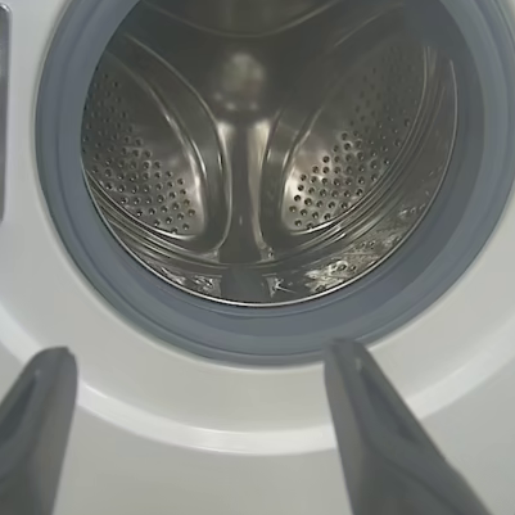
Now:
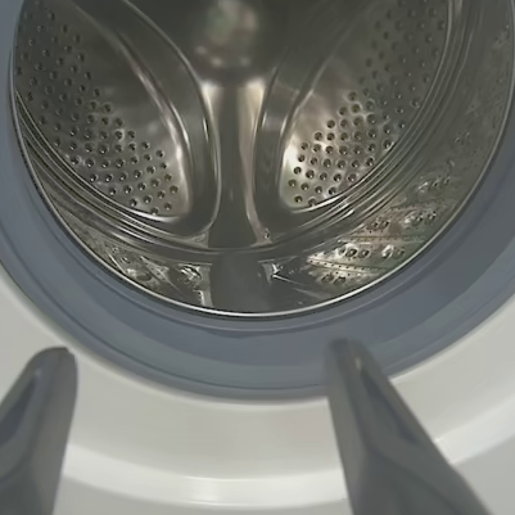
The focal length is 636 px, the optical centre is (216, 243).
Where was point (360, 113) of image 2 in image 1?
[351, 151]
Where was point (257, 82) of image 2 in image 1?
[264, 123]
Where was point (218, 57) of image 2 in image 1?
[232, 102]
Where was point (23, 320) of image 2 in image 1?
[81, 294]
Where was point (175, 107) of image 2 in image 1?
[195, 143]
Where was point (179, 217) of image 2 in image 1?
[195, 236]
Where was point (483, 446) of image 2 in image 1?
[432, 409]
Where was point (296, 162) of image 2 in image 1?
[296, 191]
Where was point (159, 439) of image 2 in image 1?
[178, 396]
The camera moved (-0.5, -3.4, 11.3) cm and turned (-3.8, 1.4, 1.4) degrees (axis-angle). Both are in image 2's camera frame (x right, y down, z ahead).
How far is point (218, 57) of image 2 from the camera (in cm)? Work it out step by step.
In image 1: (232, 102)
Lens distortion: small
With the camera's turn undone = (232, 102) rotated by (3.8, -1.4, -1.4) degrees = (213, 57)
Shift in x = 213 − 218 = -5 px, too small to triangulate
Depth ≈ 58.8 cm
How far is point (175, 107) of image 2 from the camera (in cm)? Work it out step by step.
In image 1: (195, 143)
Lens distortion: small
With the camera's turn undone = (195, 143) rotated by (3.8, -1.4, -1.4) degrees = (176, 100)
Shift in y = 100 − 107 = -7 px, too small to triangulate
Depth ≈ 60.6 cm
